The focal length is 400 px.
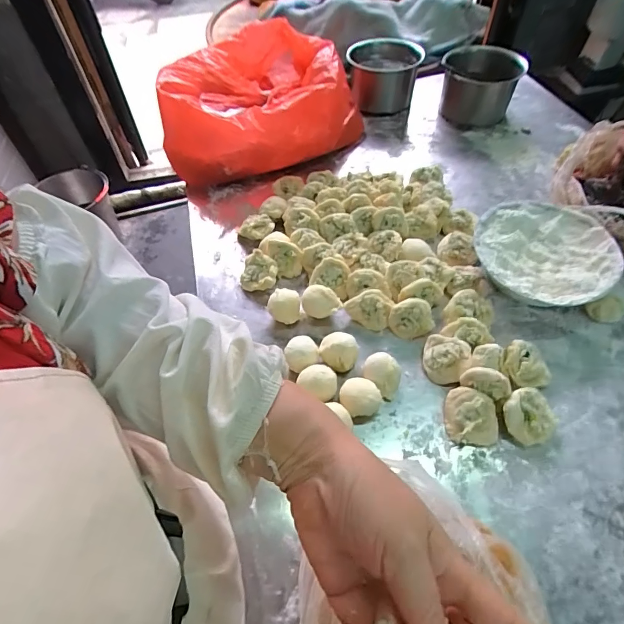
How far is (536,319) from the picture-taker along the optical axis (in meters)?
0.531

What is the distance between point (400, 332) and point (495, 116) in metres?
0.543

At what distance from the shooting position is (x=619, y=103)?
5.467 feet

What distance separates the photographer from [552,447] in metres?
0.430

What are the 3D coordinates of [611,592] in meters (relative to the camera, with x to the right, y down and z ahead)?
(0.265, 0.248, 0.354)

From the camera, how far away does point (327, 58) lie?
2.354 ft

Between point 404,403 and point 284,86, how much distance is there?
0.642 meters

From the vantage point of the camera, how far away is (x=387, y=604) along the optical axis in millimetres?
215

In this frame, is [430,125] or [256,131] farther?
[430,125]

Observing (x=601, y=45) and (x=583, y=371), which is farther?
(x=601, y=45)

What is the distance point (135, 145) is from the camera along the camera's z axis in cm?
194.4

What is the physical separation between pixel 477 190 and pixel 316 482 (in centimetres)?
62.4

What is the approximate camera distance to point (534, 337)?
1.688 feet

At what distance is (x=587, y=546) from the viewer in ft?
1.231

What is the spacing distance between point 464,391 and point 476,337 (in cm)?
7.6

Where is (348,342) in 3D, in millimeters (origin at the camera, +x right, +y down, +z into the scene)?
(44, 36, 478)

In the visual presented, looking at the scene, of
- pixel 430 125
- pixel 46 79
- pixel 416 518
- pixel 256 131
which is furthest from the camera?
pixel 46 79

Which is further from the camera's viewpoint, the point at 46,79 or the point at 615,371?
the point at 46,79

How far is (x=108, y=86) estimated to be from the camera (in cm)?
171.3

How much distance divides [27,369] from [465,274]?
501 millimetres

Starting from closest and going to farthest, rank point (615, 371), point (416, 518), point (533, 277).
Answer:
point (416, 518), point (615, 371), point (533, 277)

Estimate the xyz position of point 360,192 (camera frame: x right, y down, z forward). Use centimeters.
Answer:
(7.8, -19.2, 64.2)

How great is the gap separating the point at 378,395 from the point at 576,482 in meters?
0.216
